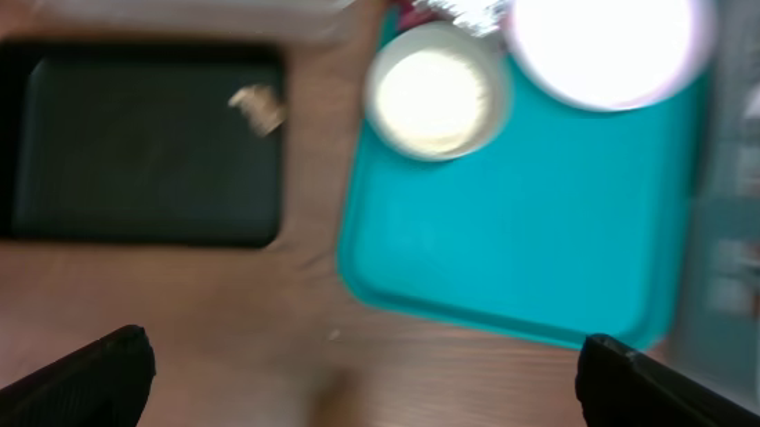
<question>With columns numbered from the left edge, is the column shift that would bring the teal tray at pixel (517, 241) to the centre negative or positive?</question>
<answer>Negative.</answer>
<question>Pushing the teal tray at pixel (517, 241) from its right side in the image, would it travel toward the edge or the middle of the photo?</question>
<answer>The middle.</answer>
